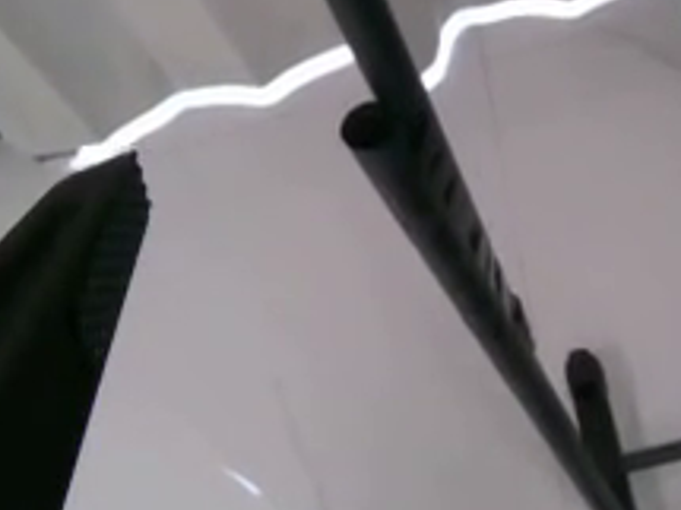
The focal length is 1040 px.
<question>What's the distance to the point at column 628, row 30 from the camera position? Answer in meters.</question>
<answer>1.31 metres</answer>
<question>I need to know which is nearer the camera, the point at column 555, row 52 or the point at column 644, row 505.</question>
<answer>The point at column 644, row 505</answer>
<question>If you stretched a string from the point at column 628, row 30 straight to the point at column 555, row 52, how long would it be? Answer in meters.</question>
<answer>0.10 metres</answer>
<question>So how far is the point at column 286, row 331 from the point at column 476, row 464? Answer in meters.</question>
<answer>0.30 metres</answer>
<question>Distance between the point at column 131, row 422 and the point at column 644, row 505 please
Answer in meters.</question>
<answer>0.62 metres</answer>
<question>what is distance of the point at column 286, row 331 to the camera
Answer in meters.</question>
<answer>1.27 metres</answer>
<question>Is the point at column 131, row 422 at less than 3 metres from the camera? Reply YES or NO.</question>
<answer>YES</answer>
<question>Which is the far one, the point at column 638, row 39 or the point at column 476, row 464?</question>
<answer>The point at column 638, row 39</answer>
